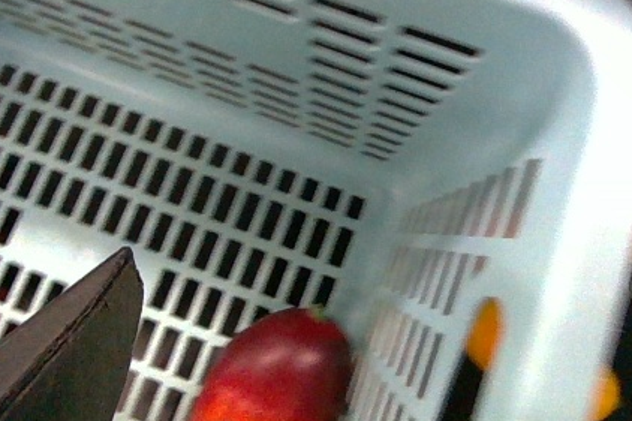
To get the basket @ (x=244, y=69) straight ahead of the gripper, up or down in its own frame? down
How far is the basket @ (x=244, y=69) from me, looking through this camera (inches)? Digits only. 10.6
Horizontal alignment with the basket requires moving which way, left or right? left
